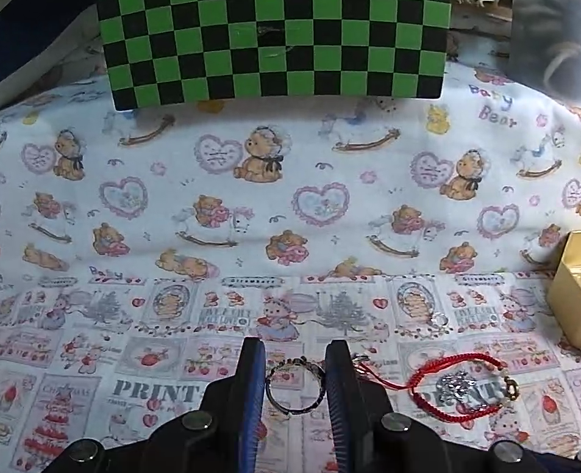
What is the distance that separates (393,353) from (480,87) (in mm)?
173

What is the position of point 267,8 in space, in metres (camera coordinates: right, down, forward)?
(-0.010, -0.104, 0.148)

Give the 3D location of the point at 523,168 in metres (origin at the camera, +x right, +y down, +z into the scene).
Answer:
(0.159, -0.048, 0.218)

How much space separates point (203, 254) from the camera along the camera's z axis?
26.2cm

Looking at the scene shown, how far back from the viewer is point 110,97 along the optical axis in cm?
20.1

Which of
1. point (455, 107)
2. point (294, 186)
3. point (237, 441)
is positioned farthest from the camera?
point (294, 186)

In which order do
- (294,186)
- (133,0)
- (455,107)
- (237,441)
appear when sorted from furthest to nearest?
(294,186) > (455,107) > (133,0) > (237,441)

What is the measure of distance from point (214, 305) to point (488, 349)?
0.609 feet

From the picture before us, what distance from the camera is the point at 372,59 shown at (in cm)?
16.3

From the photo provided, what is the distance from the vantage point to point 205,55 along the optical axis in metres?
0.16

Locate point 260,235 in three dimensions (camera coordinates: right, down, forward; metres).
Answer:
(-0.021, -0.001, 0.253)

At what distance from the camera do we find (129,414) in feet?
0.58

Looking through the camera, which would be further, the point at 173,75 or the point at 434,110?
the point at 434,110

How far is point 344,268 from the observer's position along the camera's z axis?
0.27 meters

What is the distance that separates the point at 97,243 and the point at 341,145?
0.618 feet

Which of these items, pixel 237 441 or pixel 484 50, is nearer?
pixel 237 441

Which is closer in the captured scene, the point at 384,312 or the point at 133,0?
the point at 133,0

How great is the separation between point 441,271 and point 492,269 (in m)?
0.05

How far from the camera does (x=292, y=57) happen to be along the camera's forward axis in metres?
0.16

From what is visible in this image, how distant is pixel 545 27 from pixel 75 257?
15.35 inches

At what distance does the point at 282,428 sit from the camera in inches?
6.92

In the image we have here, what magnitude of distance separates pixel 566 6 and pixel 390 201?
0.19 metres

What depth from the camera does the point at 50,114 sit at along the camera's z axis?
0.20 meters
